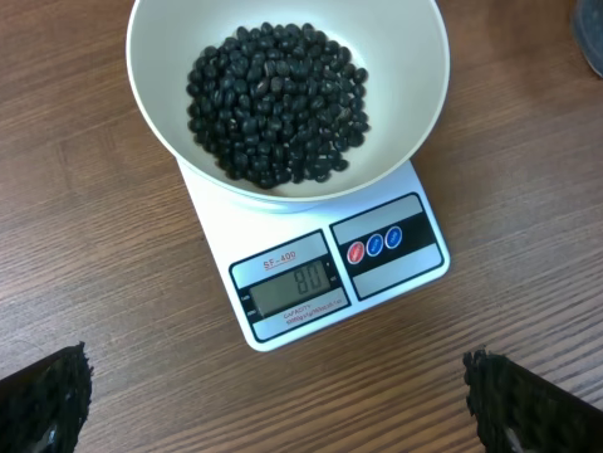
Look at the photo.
Prompt: Is the left half of the image free of the part of the bowl at (392, 32)? Return JSON.
Response: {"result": "yes"}

Prompt: If the bowl at (392, 32) gets towed away from the middle of the image, which side goes last, right or left? Return JSON.
Response: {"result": "left"}

